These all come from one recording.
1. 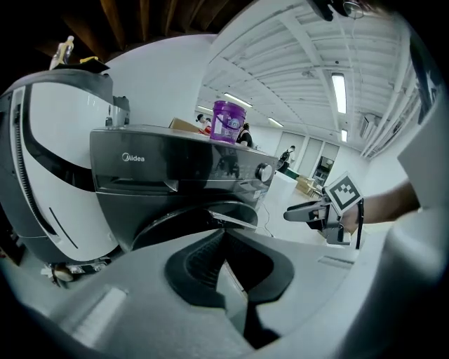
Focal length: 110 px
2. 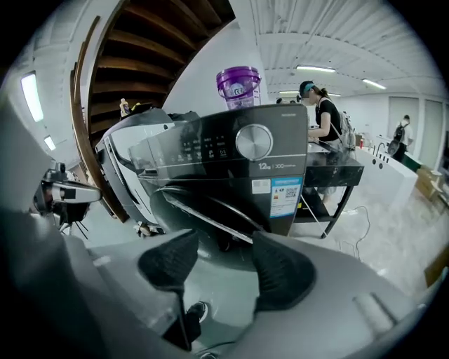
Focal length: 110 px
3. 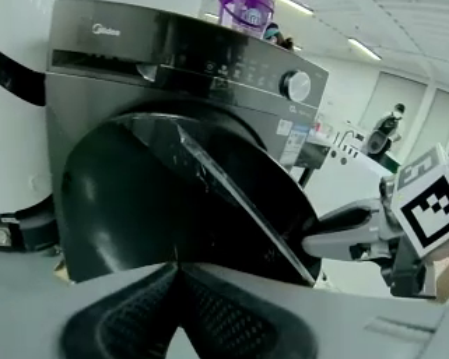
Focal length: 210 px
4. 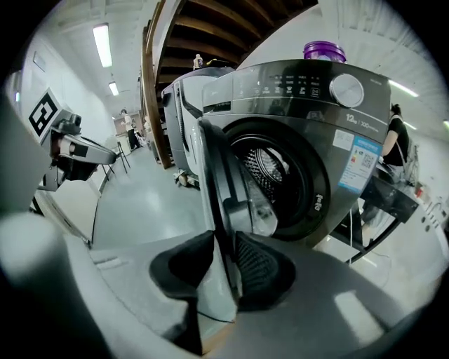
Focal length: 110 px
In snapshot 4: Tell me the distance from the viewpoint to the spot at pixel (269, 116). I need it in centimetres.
approximately 22.6 centimeters

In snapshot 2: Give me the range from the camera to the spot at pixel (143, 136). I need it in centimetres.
approximately 53.3 centimeters

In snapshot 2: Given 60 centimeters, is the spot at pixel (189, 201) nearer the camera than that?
yes

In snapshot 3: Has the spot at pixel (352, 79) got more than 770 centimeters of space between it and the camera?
no

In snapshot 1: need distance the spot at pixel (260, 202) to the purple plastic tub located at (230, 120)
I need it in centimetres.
approximately 39.5 centimeters

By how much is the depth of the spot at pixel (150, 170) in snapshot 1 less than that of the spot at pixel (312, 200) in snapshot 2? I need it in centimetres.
68.5 centimeters

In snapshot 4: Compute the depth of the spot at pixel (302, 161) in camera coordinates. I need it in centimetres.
approximately 22.4 centimeters

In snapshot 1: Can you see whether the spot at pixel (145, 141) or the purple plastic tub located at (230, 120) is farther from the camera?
the purple plastic tub located at (230, 120)

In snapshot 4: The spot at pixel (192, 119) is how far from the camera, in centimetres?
approximately 67.1 centimeters

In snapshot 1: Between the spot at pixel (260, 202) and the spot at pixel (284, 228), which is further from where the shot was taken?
the spot at pixel (284, 228)

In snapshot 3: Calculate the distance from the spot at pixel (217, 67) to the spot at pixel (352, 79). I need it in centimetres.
approximately 641.2 centimeters

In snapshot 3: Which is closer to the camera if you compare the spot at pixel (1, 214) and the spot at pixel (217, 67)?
the spot at pixel (217, 67)

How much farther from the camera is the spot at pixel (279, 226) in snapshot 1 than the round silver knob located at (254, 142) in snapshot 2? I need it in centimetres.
163.9 centimeters

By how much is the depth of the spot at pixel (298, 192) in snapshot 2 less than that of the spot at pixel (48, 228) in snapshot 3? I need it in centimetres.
37.1 centimeters

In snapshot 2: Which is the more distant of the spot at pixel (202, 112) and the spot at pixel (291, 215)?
the spot at pixel (202, 112)

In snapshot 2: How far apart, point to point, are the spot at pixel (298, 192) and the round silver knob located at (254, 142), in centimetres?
approximately 15.5 centimeters

